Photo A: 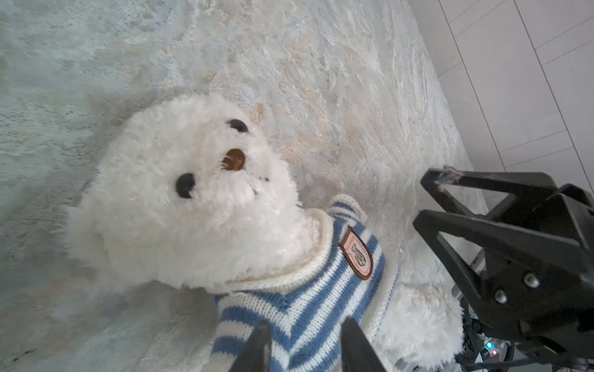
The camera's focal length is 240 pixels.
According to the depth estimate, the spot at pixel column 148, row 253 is fourteen centimetres from the camera.
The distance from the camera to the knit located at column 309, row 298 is fifteen centimetres.
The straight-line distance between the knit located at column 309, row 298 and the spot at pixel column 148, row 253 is ten centimetres.
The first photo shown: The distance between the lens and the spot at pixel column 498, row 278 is fifteen centimetres.
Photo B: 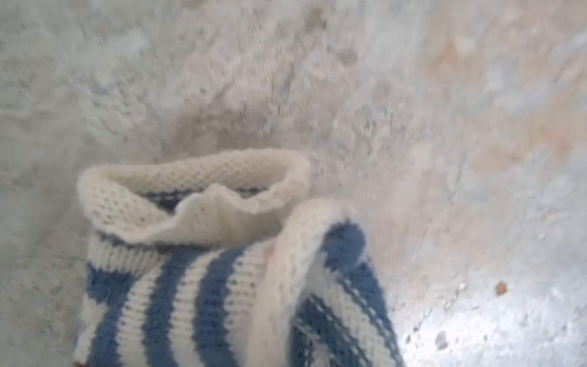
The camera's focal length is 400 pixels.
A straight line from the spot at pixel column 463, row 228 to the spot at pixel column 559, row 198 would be three centimetres long.
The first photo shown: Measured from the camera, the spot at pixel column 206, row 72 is twenty-five centimetres away.
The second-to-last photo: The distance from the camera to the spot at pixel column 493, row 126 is fifty-nine centimetres.
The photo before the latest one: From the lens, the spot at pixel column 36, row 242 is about sixteen centimetres away.
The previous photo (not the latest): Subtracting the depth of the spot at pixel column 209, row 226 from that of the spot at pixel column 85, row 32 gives seven centimetres.
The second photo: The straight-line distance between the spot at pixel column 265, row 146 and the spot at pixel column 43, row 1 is seven centimetres.
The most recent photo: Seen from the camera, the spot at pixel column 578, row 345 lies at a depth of thirteen centimetres.
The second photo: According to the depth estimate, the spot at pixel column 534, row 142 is twelve centimetres from the camera.
